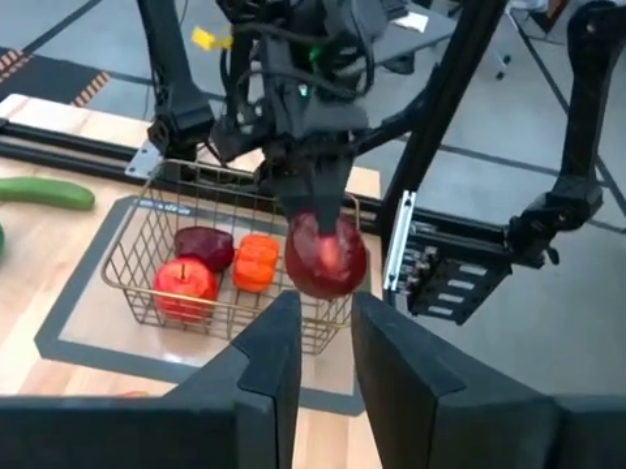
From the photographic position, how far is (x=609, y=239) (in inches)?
90.58

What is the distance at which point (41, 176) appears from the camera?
26.03 inches

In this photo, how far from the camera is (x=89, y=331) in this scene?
0.507 meters

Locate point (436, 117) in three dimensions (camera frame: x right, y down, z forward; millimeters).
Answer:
(161, -154, 568)

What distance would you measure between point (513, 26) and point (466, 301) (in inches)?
173.74

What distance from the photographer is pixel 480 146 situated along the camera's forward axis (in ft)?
8.870

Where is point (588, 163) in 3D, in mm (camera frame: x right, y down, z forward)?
(390, -101, 622)

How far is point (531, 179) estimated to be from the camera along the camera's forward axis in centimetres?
257.7

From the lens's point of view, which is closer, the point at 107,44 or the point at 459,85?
the point at 459,85

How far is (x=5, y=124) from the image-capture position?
0.701 m

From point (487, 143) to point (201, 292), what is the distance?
8.653 ft

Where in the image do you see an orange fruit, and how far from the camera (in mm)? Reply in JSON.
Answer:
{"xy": [254, 261], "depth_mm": 551}

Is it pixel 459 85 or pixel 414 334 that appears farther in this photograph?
pixel 459 85

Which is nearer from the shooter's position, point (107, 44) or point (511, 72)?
point (107, 44)

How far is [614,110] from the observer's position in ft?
11.447

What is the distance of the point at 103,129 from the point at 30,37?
2.457 metres

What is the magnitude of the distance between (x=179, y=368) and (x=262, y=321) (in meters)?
0.467

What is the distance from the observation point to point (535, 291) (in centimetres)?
192.1
